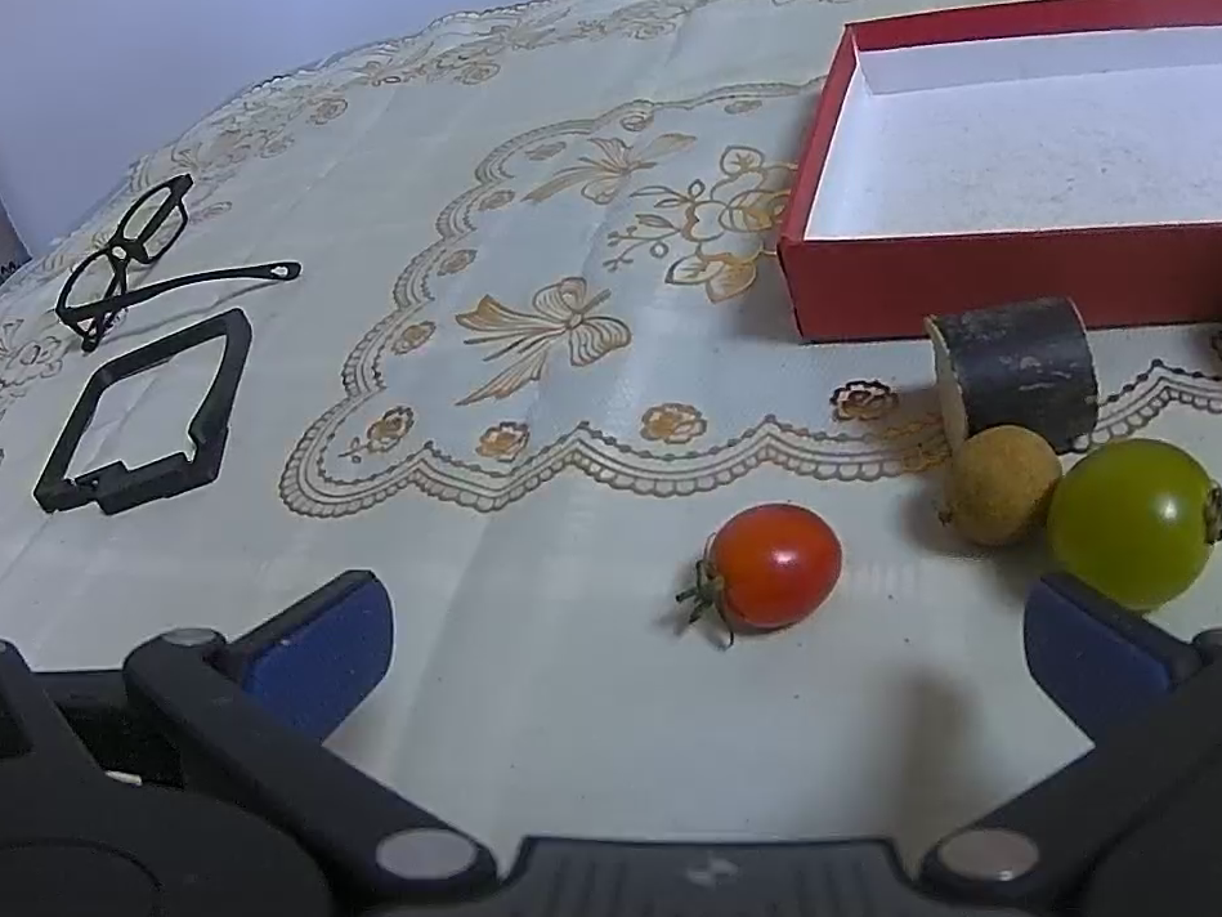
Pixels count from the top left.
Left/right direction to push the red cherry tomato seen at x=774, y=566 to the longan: right.
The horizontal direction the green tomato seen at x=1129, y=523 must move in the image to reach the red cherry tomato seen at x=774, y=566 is left.
